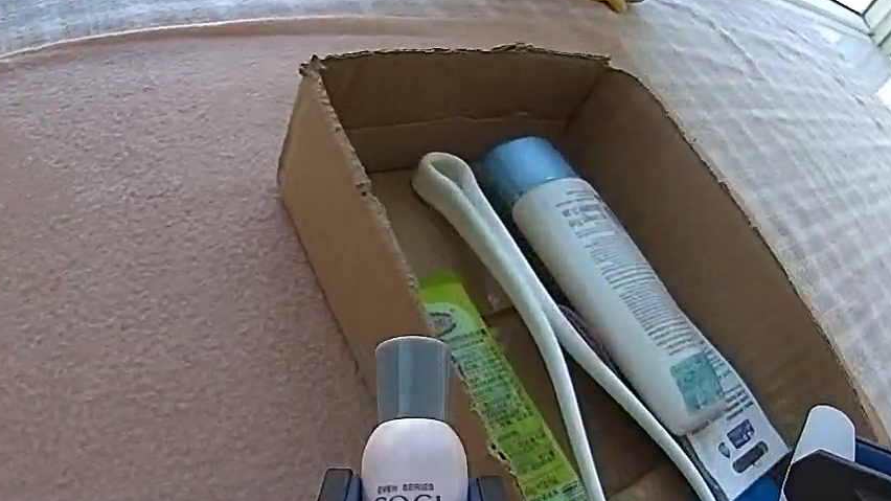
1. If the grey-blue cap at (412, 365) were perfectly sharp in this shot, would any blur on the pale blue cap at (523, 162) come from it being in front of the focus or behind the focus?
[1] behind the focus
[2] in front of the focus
1
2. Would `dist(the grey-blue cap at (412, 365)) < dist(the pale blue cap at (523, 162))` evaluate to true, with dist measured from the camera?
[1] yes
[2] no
1
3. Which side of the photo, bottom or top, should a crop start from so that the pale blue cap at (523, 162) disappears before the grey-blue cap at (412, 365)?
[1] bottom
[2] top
2
